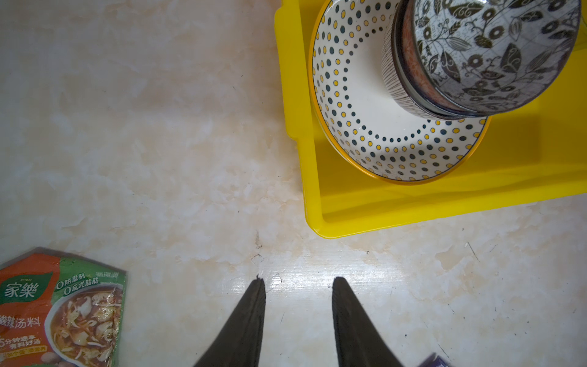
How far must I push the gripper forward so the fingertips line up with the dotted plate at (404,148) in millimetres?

156 mm.

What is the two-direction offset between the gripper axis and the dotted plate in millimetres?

124 mm to the right, 9 mm up.

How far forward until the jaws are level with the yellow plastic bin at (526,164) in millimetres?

196 mm.

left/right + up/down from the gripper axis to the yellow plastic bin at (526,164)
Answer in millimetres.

323 mm to the right, 28 mm down.

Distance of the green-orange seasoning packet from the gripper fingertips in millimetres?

290 mm.

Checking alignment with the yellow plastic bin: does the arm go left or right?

Right.

